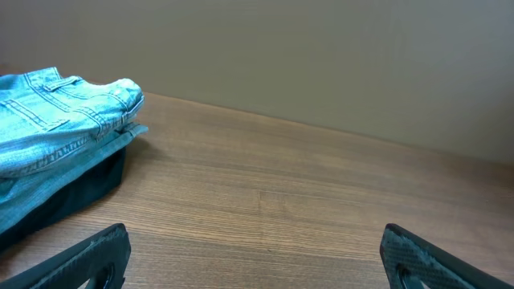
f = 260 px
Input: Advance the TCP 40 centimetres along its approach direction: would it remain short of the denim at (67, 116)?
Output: no
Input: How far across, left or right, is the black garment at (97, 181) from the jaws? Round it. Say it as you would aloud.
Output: nineteen centimetres left
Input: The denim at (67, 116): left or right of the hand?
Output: left
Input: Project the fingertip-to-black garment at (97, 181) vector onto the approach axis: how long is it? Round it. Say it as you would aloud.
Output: eighteen centimetres
